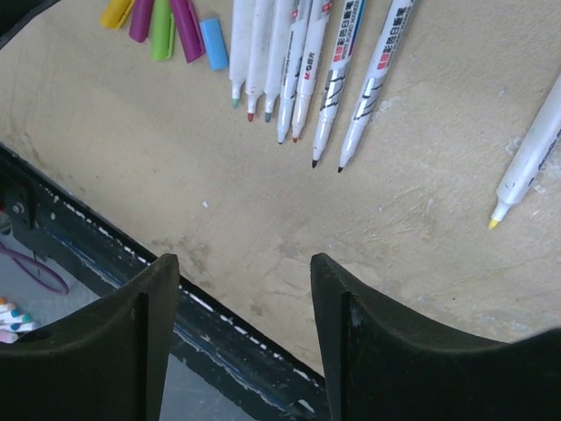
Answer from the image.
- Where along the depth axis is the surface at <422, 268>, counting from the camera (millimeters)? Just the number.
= 260
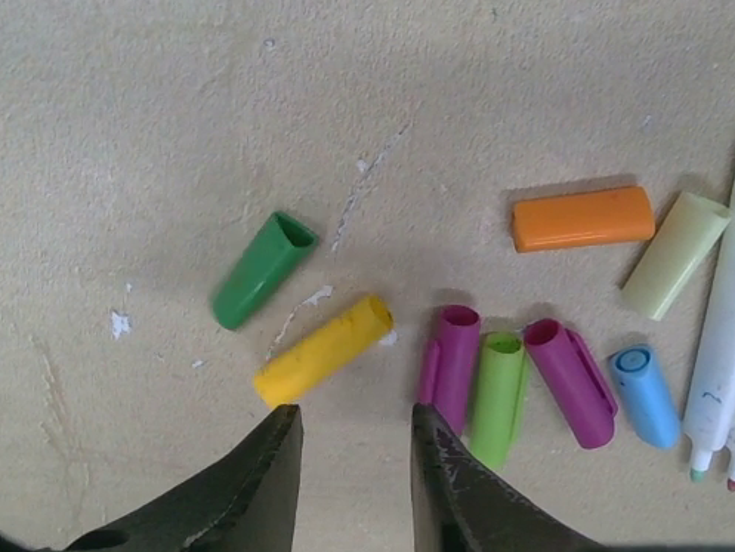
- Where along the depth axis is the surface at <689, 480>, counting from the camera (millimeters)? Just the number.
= 198
